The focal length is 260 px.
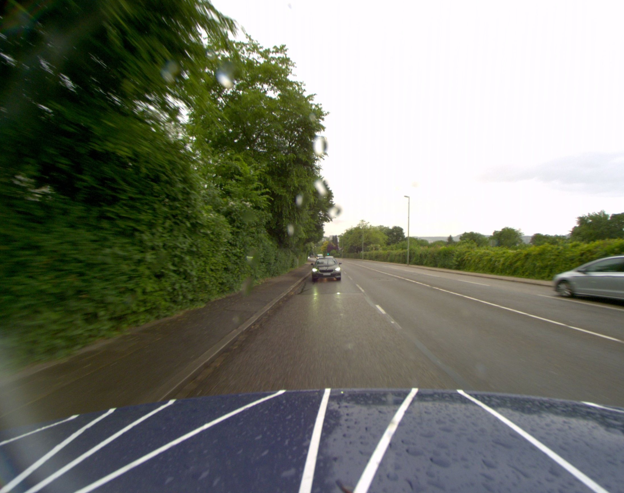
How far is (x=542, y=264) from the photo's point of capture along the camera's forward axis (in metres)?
15.1

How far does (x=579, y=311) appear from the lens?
6738mm

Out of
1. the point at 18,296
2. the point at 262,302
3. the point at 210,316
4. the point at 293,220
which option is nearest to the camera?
the point at 18,296

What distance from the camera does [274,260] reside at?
1704cm

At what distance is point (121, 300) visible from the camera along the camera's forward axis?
4.71m

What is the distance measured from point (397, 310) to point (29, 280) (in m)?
7.48

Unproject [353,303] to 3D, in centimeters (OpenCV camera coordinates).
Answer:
(152, 201, 896)

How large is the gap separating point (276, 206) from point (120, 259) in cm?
1306

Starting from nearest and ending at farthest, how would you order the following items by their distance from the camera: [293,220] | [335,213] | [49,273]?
[49,273]
[293,220]
[335,213]

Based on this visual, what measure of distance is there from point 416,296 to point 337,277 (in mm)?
7317

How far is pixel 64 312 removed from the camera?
380 cm

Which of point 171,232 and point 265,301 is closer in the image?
point 171,232

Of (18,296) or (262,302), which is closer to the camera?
(18,296)

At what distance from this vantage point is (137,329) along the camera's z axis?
16.9 ft

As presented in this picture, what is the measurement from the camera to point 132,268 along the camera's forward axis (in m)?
4.90

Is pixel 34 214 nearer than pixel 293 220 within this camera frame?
Yes

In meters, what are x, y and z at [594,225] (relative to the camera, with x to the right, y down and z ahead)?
(75.19, -5.58, 63.79)

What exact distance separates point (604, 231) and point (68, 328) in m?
96.3

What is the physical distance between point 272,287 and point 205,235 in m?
5.92

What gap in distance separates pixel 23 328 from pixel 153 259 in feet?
7.29

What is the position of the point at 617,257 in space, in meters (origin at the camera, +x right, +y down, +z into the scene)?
(13.94, 0.48, 10.81)

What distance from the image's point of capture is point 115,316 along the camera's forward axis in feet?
14.9

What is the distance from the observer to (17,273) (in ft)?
10.4
